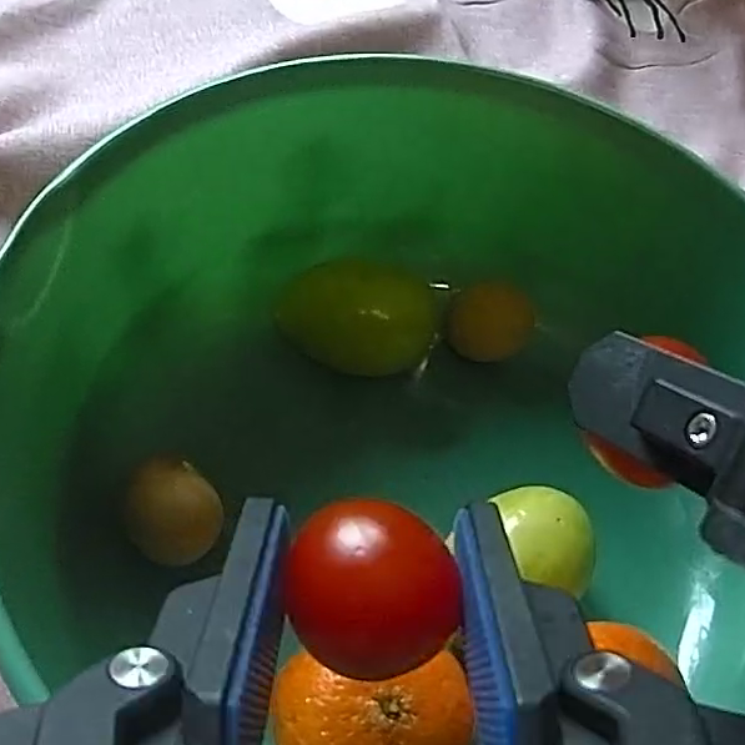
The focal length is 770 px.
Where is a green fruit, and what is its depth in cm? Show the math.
Position in the image: (367, 320)
Endpoints: (279, 300), (436, 334)
Apparent span = √((436 − 279)² + (334 − 300)²) = 161 px
True span ≈ 4.4 cm
Depth = focal length × true span / apparent span = 770 × 4.4 / 161 = 21.0 cm
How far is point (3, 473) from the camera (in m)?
0.12
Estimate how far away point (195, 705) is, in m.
0.07
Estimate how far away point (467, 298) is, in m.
0.23
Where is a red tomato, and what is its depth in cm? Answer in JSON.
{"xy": [367, 578], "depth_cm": 10.2}
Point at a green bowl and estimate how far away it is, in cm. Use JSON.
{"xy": [117, 336], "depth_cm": 18.4}
